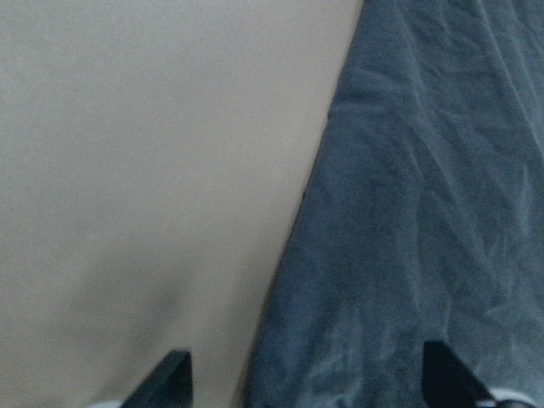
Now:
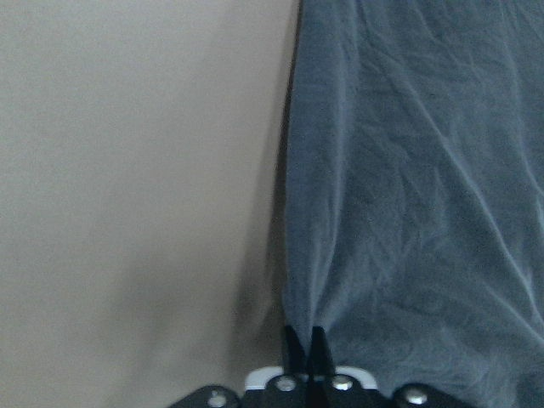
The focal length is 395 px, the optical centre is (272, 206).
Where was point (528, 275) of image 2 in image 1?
out of view
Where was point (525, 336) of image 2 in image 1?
out of view
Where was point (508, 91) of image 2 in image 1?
out of view
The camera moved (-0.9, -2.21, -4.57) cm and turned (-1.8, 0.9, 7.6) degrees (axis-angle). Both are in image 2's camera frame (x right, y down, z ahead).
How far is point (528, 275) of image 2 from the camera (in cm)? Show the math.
Same point in image 1: out of view, so can't triangulate
Estimated depth ≈ 24.9 cm
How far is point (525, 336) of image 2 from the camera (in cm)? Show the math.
Same point in image 1: out of view, so can't triangulate
Estimated depth ≈ 23.2 cm
